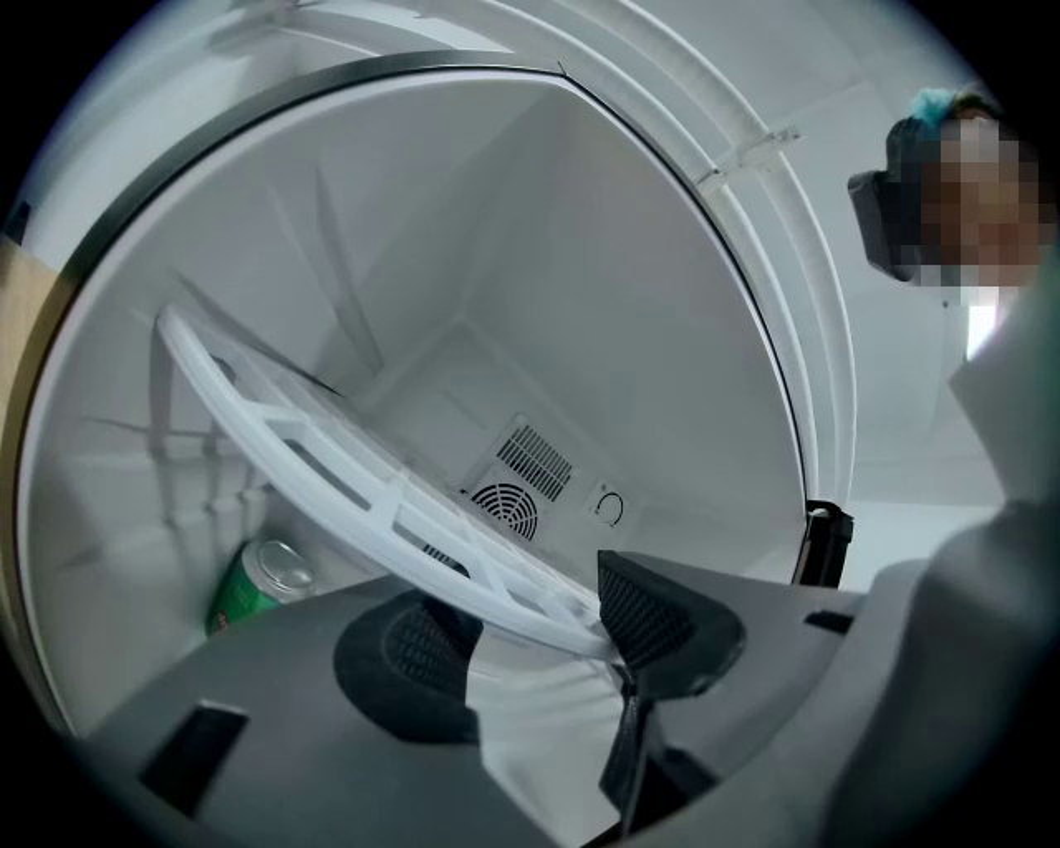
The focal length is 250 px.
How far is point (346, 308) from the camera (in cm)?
8.5
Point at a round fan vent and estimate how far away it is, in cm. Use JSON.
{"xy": [502, 505], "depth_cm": 22.8}
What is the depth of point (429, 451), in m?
0.21
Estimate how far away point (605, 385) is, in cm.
19.1
